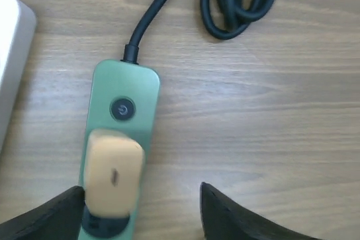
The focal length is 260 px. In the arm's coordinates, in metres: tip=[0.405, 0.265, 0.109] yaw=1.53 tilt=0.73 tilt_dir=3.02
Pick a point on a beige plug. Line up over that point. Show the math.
Beige plug: at (111, 174)
Where the gripper would land: (141, 191)
Gap right in the image ≈ -0.016 m
Gap up in the image ≈ 0.011 m
Image right, in the arm's axes = (cos(yaw), sin(yaw)) = (cos(1.53), sin(1.53)) = (0.041, 0.999)
Image up, in the arm's axes = (-sin(yaw), cos(yaw)) = (-0.999, 0.041)
Move = gap right × image right + gap up × image up = -0.016 × (0.041, 0.999) + 0.011 × (-0.999, 0.041) = (-0.012, -0.016) m
Target = tip + move = (0.405, 0.265) + (-0.012, -0.016) = (0.393, 0.249) m
Distance to move = √((-0.012)² + (-0.016)²) = 0.02000 m
Lined up to begin with (within 0.02 m)? 0.02000 ≥ 0.02, so no
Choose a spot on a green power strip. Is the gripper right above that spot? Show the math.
Green power strip: at (123, 89)
Where the gripper would land: (141, 191)
Gap right in the image ≈ -0.009 m
Gap up in the image ≈ 0.060 m
Image right, in the arm's axes = (cos(yaw), sin(yaw)) = (cos(1.53), sin(1.53)) = (0.041, 0.999)
Image up, in the arm's axes = (-sin(yaw), cos(yaw)) = (-0.999, 0.041)
Move = gap right × image right + gap up × image up = -0.009 × (0.041, 0.999) + 0.060 × (-0.999, 0.041) = (-0.060, -0.007) m
Target = tip + move = (0.405, 0.265) + (-0.060, -0.007) = (0.345, 0.258) m
Distance to move = √((-0.060)² + (-0.007)²) = 0.060 m
Lined up (within 0.02 m)? 0.060 ≥ 0.02, so no
